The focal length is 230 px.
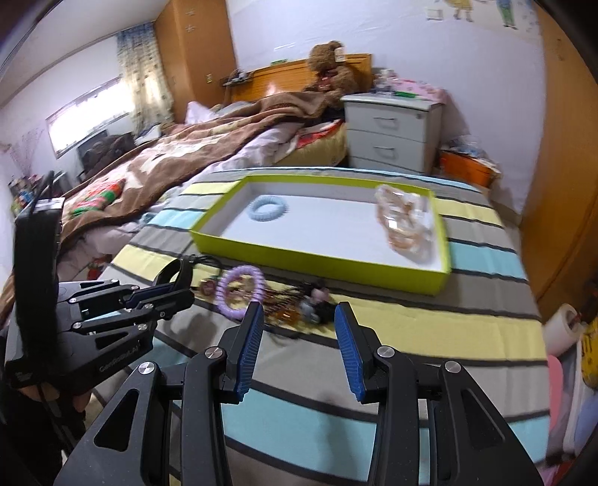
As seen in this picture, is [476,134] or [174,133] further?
[174,133]

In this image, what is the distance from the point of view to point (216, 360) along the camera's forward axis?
7.3 cm

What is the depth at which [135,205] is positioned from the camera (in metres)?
0.557

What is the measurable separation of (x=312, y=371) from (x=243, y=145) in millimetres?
802

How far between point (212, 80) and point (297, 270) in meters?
2.314

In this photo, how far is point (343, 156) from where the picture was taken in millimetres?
1050

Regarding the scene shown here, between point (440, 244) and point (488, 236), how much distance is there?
0.120 m

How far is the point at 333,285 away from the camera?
213 millimetres

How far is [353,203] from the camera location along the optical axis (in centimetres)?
30.9

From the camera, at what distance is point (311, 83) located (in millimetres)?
1062

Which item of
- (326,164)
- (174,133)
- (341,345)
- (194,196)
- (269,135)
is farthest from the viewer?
(174,133)

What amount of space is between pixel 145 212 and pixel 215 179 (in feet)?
0.892

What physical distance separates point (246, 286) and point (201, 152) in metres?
0.872

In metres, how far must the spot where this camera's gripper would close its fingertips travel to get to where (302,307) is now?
0.052

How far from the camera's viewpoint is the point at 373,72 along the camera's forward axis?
3.315 feet

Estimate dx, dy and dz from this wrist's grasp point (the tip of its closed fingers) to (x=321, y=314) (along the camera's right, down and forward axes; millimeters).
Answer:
(18, 14, 48)

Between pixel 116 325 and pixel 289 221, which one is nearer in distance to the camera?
pixel 116 325

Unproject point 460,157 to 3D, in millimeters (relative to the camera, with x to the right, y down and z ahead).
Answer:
(803, -459, 857)

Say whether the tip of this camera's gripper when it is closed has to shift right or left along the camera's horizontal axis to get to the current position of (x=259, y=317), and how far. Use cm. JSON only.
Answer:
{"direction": "left", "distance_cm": 2.0}

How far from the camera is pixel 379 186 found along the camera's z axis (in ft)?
0.864

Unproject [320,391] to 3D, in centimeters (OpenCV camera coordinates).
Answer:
(1.6, 10.1, 14.4)

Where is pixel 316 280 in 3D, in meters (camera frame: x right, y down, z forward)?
(0.019, 0.028, 0.221)

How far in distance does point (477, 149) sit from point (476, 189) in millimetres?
941

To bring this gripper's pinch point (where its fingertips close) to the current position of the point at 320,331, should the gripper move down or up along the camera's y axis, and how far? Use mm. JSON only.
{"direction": "down", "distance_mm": 30}

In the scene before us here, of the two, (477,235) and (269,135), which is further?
(269,135)

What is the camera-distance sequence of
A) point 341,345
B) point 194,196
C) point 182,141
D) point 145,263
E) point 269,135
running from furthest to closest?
point 182,141
point 269,135
point 194,196
point 145,263
point 341,345

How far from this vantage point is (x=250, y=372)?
3.17 inches
